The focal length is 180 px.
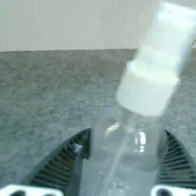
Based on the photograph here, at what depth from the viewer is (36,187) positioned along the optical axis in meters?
0.077

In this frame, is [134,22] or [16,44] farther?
[134,22]

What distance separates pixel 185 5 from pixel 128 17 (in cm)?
10.9

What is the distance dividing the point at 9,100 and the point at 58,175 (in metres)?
0.165

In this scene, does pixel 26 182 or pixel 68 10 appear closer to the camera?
pixel 26 182

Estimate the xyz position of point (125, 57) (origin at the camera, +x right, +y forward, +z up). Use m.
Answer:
(0.050, 0.331, 0.074)

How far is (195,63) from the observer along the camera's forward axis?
1.122 ft

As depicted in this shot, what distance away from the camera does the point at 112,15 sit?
308 millimetres

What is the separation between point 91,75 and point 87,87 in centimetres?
2.9

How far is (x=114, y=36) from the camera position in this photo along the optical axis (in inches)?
13.08

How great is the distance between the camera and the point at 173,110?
23.9 centimetres

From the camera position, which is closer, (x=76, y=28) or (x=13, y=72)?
(x=13, y=72)

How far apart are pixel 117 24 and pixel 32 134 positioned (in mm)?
231

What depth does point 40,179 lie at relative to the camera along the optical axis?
8.2 centimetres

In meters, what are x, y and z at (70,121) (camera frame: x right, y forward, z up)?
(-0.031, 0.209, -0.026)

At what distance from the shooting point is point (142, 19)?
325 millimetres

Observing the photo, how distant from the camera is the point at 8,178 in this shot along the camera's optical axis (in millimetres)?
159
